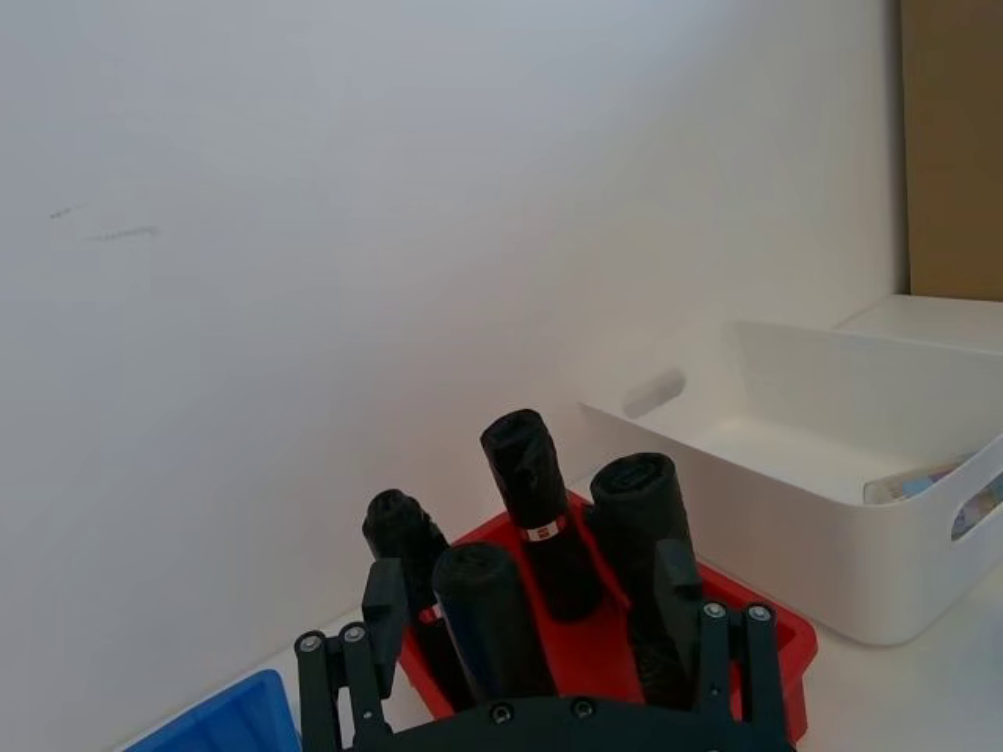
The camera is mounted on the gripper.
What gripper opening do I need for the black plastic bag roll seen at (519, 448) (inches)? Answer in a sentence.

The black plastic bag roll seen at (519, 448) is approximately 1.5 inches in width.

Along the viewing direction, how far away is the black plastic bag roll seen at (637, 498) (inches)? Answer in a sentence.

The black plastic bag roll seen at (637, 498) appears at a camera distance of 12.0 inches.

